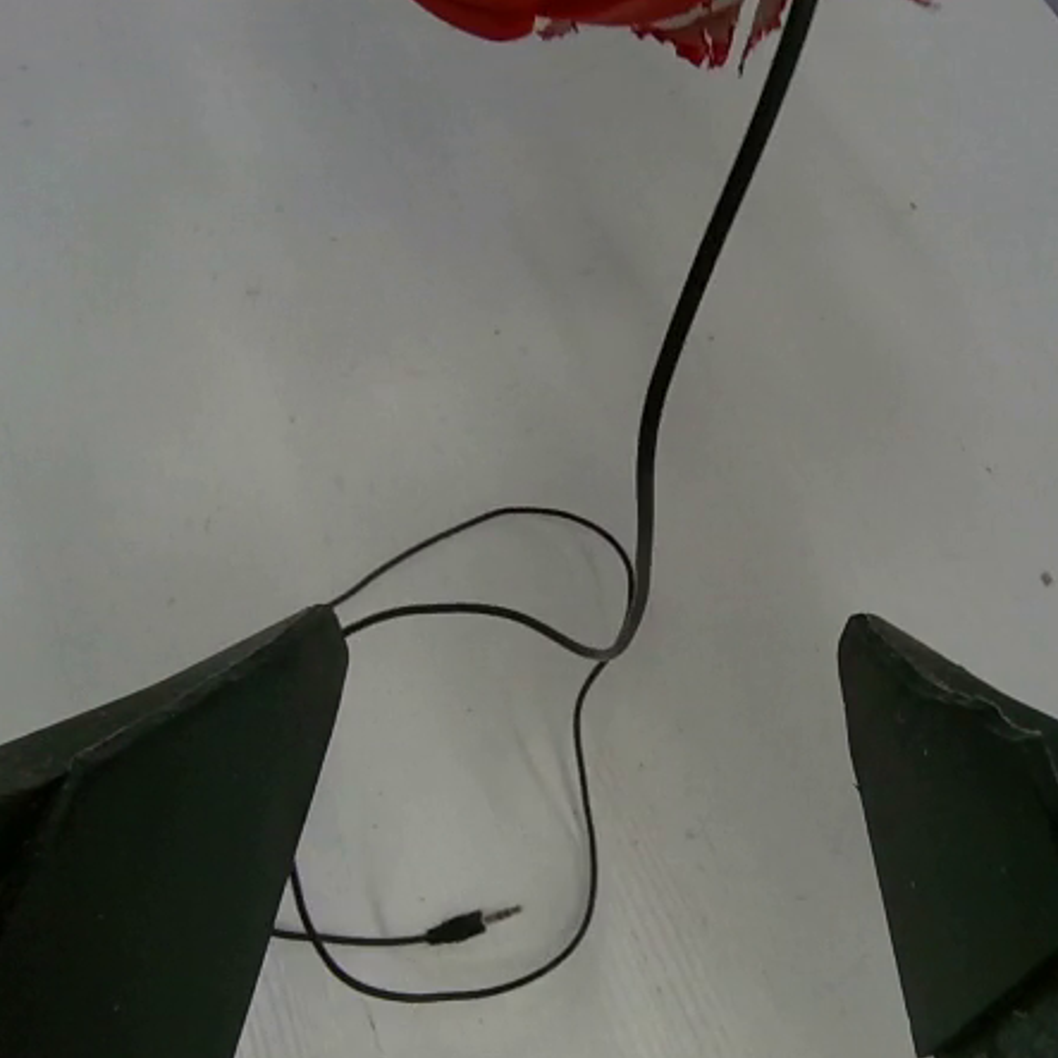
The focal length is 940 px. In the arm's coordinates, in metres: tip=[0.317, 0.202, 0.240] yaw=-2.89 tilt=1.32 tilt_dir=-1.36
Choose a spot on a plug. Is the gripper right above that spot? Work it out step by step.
Plug: pixel (474, 920)
Where the gripper would land: (515, 822)
Error right in the picture ≈ -0.012 m
Error up in the picture ≈ -0.034 m
Picture right, in the arm's axes = (cos(yaw), sin(yaw)) = (cos(-2.89), sin(-2.89)) = (-0.969, -0.249)
Picture up, in the arm's axes = (-sin(yaw), cos(yaw)) = (0.249, -0.969)
Move = error right × picture right + error up × picture up = -0.012 × (-0.969, -0.249) + (-0.034) × (0.249, -0.969) = (0.003, 0.036) m
Goal = tip + move = (0.317, 0.202) + (0.003, 0.036) = (0.320, 0.238) m
Length of the move = √(0.003² + 0.036²) = 0.036 m
Lined up (within 0.02 m)? 0.036 ≥ 0.02, so no
